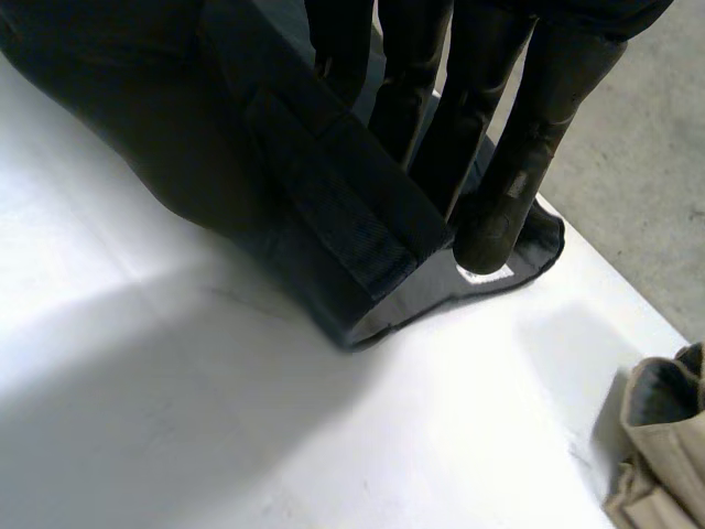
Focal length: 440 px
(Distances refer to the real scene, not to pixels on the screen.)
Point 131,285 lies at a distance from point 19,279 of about 3cm.
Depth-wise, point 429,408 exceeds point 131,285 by 5cm.
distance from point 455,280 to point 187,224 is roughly 18cm
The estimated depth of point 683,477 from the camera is 21cm.
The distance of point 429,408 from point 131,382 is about 13cm.
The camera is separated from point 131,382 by 14cm.
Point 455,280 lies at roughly 29cm from the camera.
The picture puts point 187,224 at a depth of 20cm.
